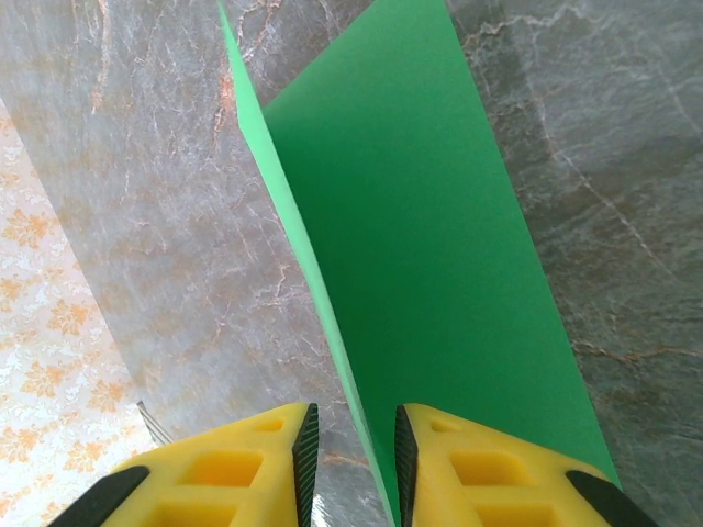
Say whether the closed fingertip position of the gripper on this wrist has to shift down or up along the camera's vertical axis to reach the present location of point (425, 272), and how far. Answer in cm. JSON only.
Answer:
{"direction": "up", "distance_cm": 3.2}

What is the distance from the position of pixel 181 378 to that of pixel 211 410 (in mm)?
55

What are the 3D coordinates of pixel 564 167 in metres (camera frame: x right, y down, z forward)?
(0.041, -0.018, 0.085)

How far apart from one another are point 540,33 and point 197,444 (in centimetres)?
9.5

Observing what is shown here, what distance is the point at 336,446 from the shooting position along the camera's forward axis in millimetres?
212

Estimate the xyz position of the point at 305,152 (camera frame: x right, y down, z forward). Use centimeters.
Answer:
(-1.6, -3.4, 13.7)

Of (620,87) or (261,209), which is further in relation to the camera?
(261,209)

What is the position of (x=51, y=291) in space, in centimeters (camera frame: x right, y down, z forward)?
(-44.9, 4.7, 62.7)

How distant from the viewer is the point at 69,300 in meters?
0.642

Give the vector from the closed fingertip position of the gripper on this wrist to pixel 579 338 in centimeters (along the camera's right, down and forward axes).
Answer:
(5.0, -1.7, 0.3)

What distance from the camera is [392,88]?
4.05 inches

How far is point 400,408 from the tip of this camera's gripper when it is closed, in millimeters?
11

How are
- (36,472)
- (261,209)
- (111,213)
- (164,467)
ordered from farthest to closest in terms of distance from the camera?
1. (36,472)
2. (111,213)
3. (261,209)
4. (164,467)

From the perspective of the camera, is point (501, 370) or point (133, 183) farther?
point (133, 183)

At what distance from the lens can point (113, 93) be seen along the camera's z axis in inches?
9.71

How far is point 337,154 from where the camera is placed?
0.126m

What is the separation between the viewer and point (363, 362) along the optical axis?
0.160m

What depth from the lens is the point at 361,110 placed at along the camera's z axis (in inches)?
4.43

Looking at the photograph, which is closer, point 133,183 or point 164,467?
point 164,467

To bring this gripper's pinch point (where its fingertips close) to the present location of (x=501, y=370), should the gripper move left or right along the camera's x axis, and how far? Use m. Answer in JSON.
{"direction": "right", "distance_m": 0.038}

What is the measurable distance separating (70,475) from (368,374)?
0.729 meters

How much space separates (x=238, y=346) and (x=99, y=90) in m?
0.180

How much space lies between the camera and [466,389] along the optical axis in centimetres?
12.2

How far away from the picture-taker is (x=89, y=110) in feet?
0.955

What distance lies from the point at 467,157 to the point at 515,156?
0.034ft

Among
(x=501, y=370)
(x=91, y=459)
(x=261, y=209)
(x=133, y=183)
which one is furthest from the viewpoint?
(x=91, y=459)

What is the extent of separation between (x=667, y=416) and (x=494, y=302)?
1.64 inches
